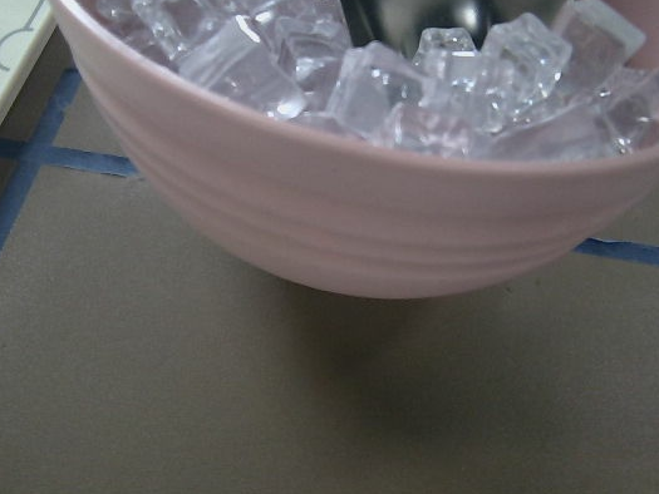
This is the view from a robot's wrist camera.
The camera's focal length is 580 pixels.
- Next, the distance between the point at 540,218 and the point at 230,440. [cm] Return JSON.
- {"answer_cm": 13.3}
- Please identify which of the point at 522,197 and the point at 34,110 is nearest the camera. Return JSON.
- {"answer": "point at 522,197"}
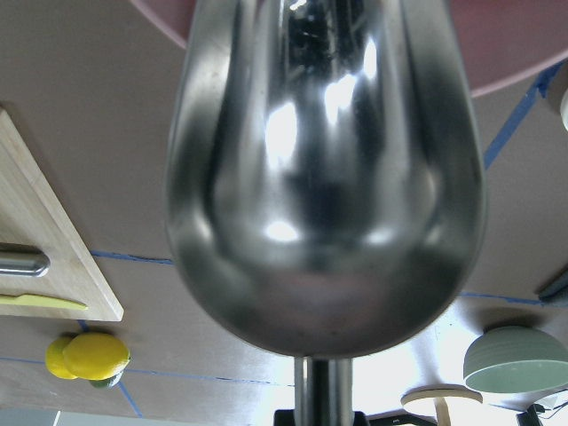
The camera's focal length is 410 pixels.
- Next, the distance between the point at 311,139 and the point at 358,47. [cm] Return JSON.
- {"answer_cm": 2.3}
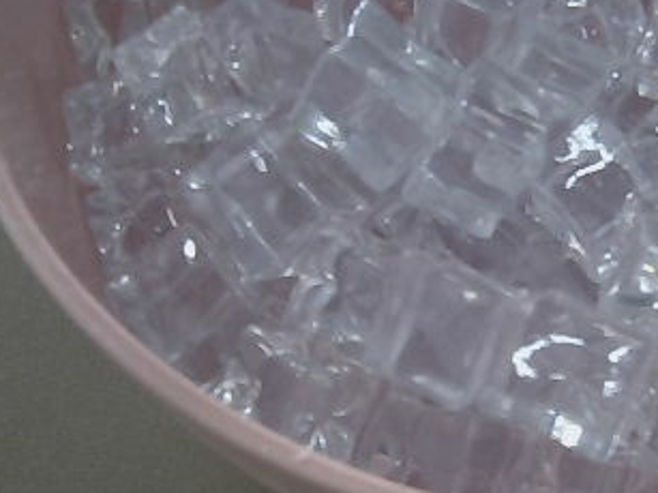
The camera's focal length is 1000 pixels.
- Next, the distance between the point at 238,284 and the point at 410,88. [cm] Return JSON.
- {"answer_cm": 5.2}
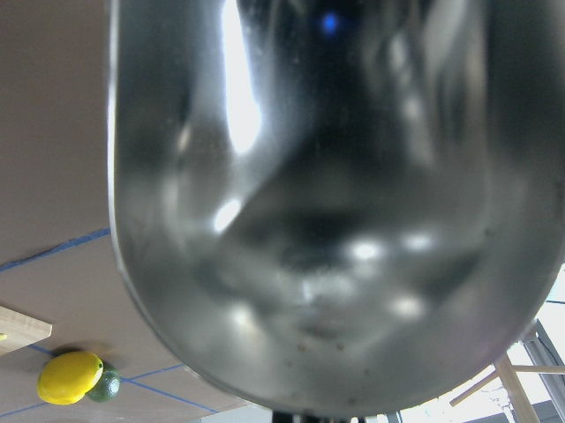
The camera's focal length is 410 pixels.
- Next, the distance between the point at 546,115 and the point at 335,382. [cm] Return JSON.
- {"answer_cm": 12.8}
